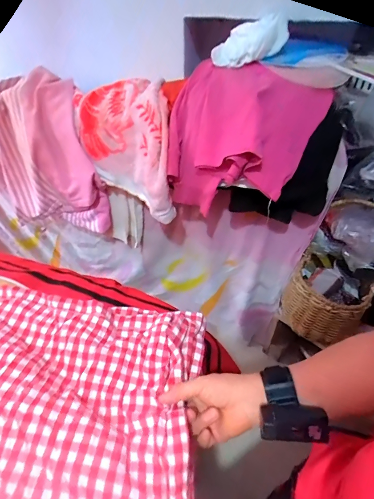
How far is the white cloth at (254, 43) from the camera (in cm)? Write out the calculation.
Edges: (210, 56), (288, 29)
Physical span ≈ 14.3 cm
Span in pixels = sqrt((288 - 210)^2 + (56 - 29)^2) = 83 px
Focal length ≈ 310 px
Distance from the camera = focal length * physical span / span in pixels = 310 * 14.3 / 83 = 53.4 cm
